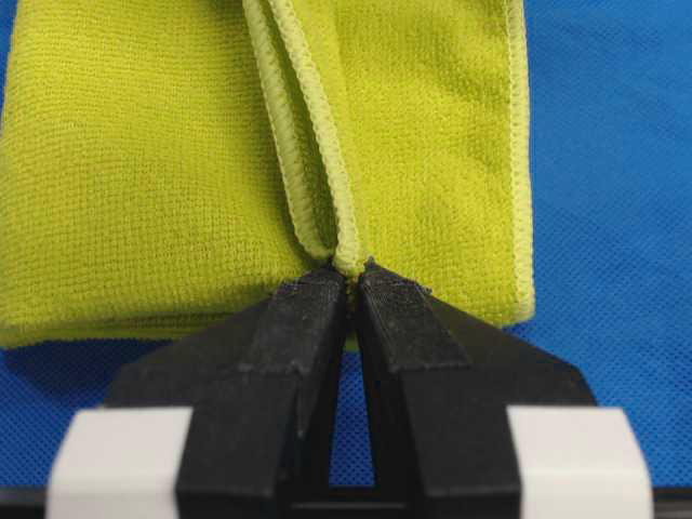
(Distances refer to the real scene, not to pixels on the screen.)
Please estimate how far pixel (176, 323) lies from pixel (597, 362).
approx. 102 mm
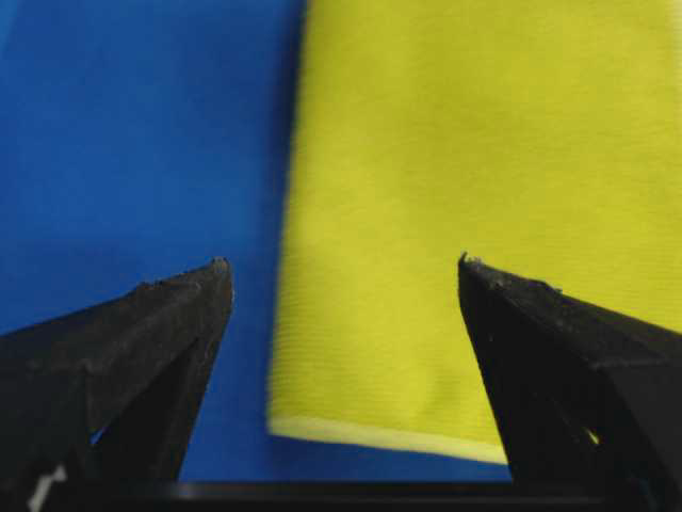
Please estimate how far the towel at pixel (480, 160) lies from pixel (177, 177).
approx. 105 mm
